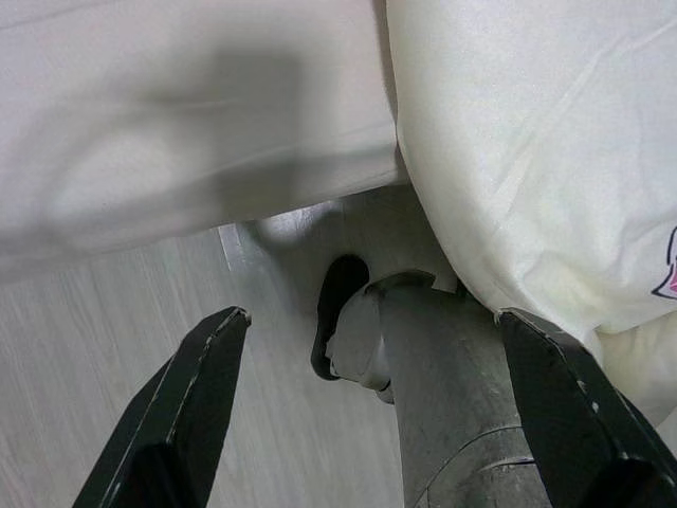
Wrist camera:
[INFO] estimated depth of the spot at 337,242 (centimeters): 63.4
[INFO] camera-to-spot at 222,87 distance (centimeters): 17.8
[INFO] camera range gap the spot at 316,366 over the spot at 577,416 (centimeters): 56.4
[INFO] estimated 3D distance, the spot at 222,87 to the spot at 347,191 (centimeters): 7.7
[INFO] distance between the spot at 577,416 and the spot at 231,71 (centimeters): 17.0
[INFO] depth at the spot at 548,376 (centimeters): 8.6
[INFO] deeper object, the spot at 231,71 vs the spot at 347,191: spot at 347,191
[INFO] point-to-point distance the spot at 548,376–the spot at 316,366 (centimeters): 57.8
